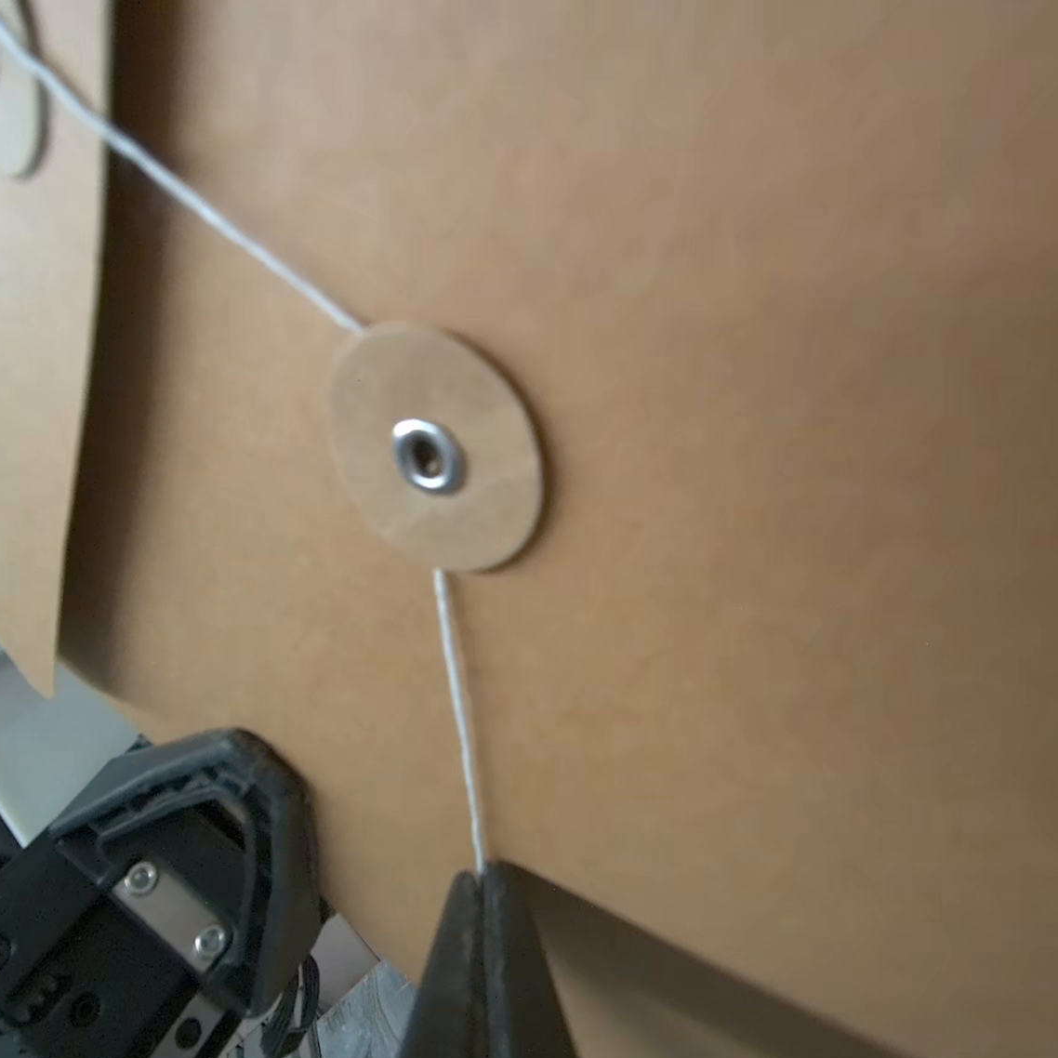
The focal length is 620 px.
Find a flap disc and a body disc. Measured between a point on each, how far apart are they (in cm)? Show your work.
Flap disc: pixel (6, 115), depth ≈ 6.6 cm
Body disc: pixel (437, 447), depth ≈ 6.2 cm
Offset in the image plane ≈ 5.7 cm
Depth offset = 6.6 − 6.2 = 0.4 cm
Total distance = √(offset in the image plane² + depth offset²) = √(5.7² + 0.4²) = 5.7 cm
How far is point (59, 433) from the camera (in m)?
0.089
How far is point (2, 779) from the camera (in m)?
0.172
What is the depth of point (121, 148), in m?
0.061
